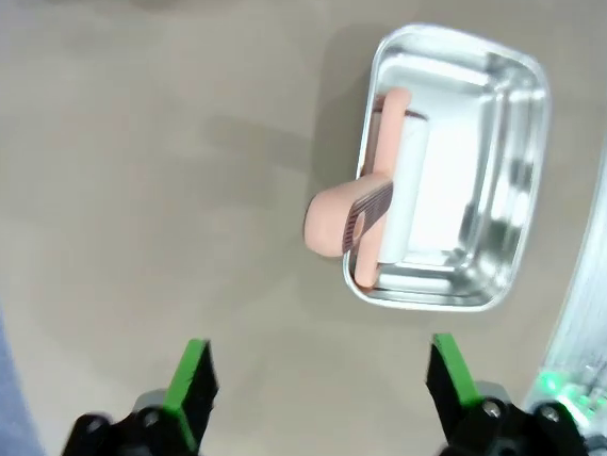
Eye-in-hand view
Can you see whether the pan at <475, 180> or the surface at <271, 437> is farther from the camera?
The surface at <271, 437>.
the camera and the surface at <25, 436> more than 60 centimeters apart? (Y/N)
Y.
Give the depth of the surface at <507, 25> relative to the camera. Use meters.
0.256 meters.
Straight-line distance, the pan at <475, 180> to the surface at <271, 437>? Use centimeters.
31.8 centimeters.
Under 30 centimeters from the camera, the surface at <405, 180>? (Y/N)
Y.
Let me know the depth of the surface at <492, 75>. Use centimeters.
25.7 centimeters.
